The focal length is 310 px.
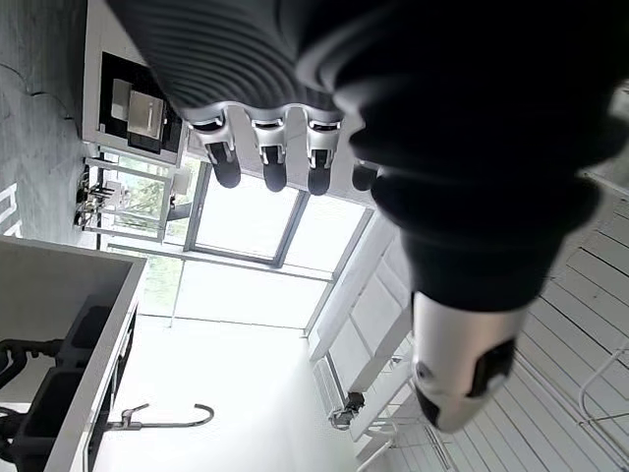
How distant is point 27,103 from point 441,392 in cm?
176.4

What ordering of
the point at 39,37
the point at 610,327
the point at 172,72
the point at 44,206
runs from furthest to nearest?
the point at 610,327 > the point at 44,206 > the point at 39,37 > the point at 172,72

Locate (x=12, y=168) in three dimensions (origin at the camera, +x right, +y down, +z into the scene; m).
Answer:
(-1.219, -0.338, 1.207)

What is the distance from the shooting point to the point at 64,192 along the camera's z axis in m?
1.743

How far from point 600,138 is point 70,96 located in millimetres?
2184

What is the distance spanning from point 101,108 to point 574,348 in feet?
10.911

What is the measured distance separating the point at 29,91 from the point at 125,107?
681 millimetres

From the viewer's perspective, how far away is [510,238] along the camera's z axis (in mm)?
89

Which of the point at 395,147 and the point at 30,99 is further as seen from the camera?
the point at 30,99

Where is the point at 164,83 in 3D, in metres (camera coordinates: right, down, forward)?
(-0.066, -0.072, 0.131)

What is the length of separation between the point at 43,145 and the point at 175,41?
1.857 meters

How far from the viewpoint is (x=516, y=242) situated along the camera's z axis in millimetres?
90

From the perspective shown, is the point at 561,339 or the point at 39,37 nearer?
the point at 39,37

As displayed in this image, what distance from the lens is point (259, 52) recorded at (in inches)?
3.77

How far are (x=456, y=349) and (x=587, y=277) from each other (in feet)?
8.330

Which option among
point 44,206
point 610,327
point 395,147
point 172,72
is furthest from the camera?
point 610,327

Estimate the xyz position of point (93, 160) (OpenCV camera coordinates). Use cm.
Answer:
(-152.1, -62.6, 206.8)

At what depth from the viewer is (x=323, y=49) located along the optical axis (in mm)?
71

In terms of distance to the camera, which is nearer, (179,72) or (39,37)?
(179,72)

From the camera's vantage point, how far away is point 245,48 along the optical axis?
0.315 feet

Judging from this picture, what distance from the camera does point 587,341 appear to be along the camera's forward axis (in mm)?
1939

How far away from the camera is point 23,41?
1102mm

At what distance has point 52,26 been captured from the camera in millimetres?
1280
